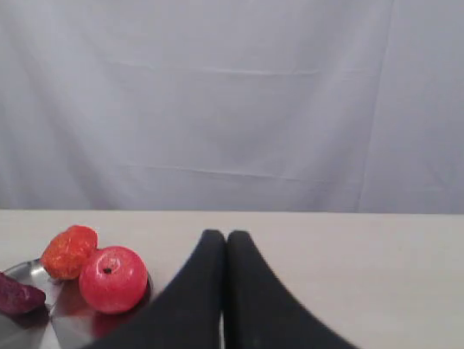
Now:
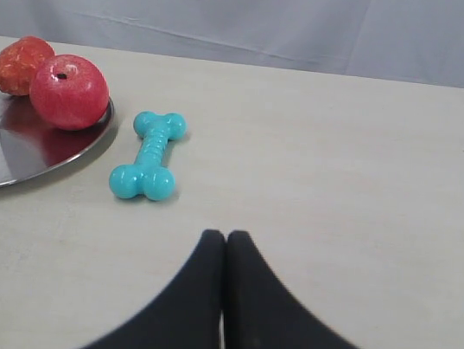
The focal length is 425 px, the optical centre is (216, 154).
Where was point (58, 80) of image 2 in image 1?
[104, 275]
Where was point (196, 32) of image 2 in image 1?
[216, 167]
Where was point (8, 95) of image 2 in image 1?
[58, 280]
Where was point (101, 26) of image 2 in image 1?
[130, 172]
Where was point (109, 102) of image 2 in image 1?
[147, 279]
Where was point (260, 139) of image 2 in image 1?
hidden
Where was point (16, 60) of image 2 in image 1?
[66, 252]
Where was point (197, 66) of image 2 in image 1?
[221, 220]
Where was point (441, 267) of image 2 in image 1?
out of view
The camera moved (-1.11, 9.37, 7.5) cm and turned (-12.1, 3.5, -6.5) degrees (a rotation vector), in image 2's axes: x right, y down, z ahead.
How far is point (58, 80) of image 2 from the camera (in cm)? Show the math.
In image 1: (104, 275)
Lens distortion: small
With the camera's turn undone = (104, 275) rotated by (12.1, -3.5, 6.5) degrees = (72, 169)
Disparity in y = 169 - 80 = 89 px
Pixels from centre = 169 - 154 = 15 px
Depth = (focal length * move down - pixels from centre * move ahead) / disparity = (425 * 9.37 - 15 * 7.5) / 89 = (3982.25 - 112.5) / 89 = 3869.75 / 89 = 43.5 cm
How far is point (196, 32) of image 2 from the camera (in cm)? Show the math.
In image 1: (216, 167)
Lens distortion: small
With the camera's turn undone = (216, 167) rotated by (12.1, -3.5, 6.5) degrees = (193, 75)
Disparity in y = 75 - 32 = 43 px
Pixels from centre = 75 - 154 = -79 px
Depth = (focal length * move down - pixels from centre * move ahead) / disparity = (425 * 9.37 - (-79) * 7.5) / 43 = (3982.25 - (-592.5)) / 43 = 4574.75 / 43 = 106.4 cm
